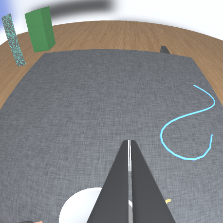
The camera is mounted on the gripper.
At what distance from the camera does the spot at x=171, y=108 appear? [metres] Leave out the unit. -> 0.314
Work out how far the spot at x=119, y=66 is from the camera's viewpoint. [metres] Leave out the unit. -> 0.441
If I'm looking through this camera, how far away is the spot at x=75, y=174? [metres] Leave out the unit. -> 0.222
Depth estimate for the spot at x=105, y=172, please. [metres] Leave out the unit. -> 0.223
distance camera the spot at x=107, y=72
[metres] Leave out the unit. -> 0.419
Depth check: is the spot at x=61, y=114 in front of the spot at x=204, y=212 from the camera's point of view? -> no
